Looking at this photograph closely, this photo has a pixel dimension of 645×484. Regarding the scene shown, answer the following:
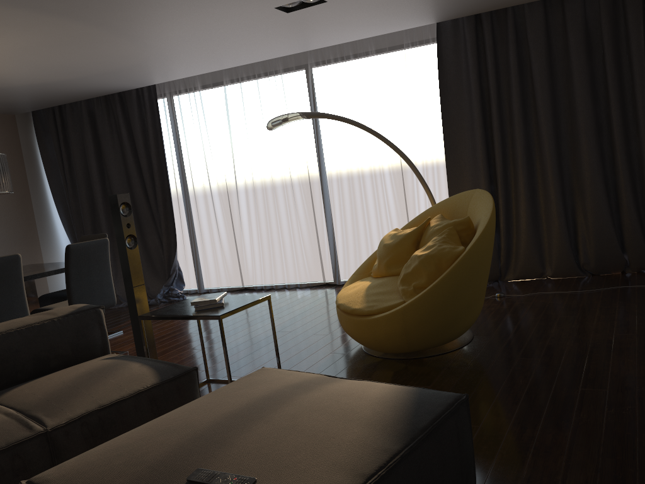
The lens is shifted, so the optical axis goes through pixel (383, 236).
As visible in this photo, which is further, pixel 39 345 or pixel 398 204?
pixel 398 204

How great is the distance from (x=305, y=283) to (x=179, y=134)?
238 centimetres

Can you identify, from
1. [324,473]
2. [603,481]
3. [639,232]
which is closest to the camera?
[324,473]

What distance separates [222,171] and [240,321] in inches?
87.0

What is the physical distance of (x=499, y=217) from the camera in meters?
5.30

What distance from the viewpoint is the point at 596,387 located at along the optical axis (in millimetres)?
2783

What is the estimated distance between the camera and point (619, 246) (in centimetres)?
507

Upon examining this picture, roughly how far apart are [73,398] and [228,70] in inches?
191

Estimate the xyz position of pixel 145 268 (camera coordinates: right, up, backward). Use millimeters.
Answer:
(-2997, -399, -6987)

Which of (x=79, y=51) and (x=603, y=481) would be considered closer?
(x=603, y=481)

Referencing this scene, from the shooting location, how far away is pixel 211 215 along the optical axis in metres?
6.74

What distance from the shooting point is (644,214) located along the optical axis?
4.98 m

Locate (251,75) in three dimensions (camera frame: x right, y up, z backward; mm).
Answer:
(-1499, 1835, -6312)

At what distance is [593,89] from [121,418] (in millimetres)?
4409

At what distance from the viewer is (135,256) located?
3.47 m

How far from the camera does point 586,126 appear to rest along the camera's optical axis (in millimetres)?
4880

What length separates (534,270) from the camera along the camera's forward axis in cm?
534

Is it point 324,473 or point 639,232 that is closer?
point 324,473

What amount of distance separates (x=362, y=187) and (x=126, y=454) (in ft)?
14.8

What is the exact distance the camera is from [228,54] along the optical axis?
5.28 metres

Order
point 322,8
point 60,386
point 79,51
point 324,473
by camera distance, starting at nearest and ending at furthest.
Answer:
point 324,473
point 60,386
point 322,8
point 79,51

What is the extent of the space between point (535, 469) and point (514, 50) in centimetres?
389

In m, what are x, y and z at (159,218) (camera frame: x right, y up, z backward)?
(-2.73, 0.22, -6.76)
